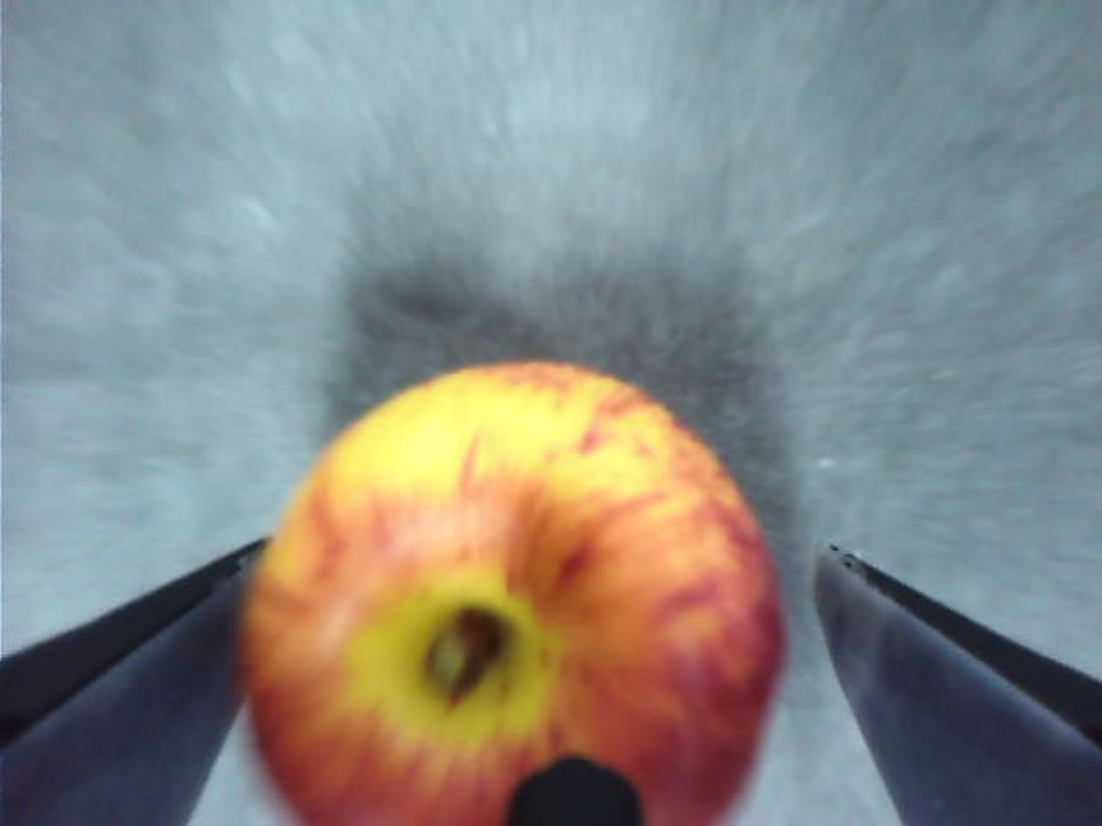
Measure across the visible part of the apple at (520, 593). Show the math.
True size ≈ 6.4 cm
Endpoints: (250, 593), (775, 593)
Apparent size = 775 - 250 = 525 px
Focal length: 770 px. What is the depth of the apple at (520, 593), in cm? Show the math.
Depth = focal length × true size / apparent size = 770 × 6.4 / 525 = 9.4 cm
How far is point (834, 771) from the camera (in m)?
0.148
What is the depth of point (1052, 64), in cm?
15.0
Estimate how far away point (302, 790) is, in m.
0.087
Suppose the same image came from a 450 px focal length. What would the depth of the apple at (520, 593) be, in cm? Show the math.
Depth = focal length × true size / apparent size = 450 × 6.4 / 525 = 5.5 cm
